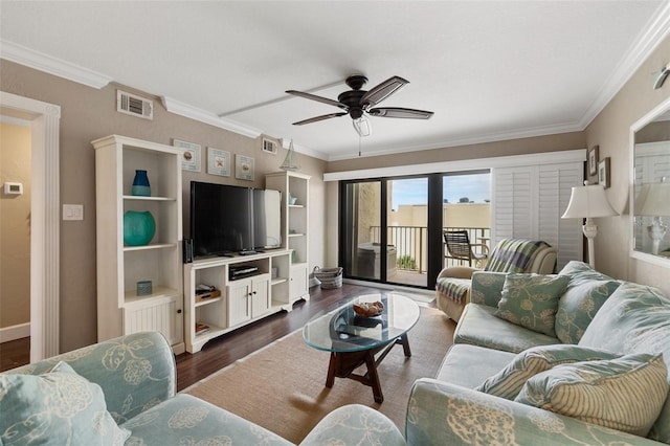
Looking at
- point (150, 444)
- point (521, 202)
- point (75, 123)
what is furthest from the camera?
point (521, 202)

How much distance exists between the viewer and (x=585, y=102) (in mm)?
2854

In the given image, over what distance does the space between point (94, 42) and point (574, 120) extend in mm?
4662

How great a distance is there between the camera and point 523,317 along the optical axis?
1.99 meters

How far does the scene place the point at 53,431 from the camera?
0.72 m

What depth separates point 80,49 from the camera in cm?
199

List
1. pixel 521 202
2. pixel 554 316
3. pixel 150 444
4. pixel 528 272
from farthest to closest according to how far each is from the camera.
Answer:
pixel 521 202 > pixel 528 272 > pixel 554 316 > pixel 150 444

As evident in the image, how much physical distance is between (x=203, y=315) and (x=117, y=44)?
2.49 meters

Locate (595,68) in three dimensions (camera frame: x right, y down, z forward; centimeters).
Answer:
(200, -119, 221)

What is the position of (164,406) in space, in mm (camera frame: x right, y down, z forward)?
(-706, 762, 1191)

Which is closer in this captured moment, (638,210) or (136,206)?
(638,210)

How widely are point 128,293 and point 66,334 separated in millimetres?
467

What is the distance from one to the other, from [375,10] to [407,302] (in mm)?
2257

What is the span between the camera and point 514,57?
6.75ft

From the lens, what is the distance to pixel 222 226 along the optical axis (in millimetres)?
3096

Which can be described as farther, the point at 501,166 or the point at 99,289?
the point at 501,166

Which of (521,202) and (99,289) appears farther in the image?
(521,202)

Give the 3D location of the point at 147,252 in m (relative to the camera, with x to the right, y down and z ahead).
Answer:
(-1.76, 0.28, 2.69)

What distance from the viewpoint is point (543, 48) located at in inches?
76.8

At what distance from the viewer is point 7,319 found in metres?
2.86

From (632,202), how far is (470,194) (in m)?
2.22

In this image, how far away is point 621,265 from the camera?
2311mm

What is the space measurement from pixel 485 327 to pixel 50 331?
3.16m
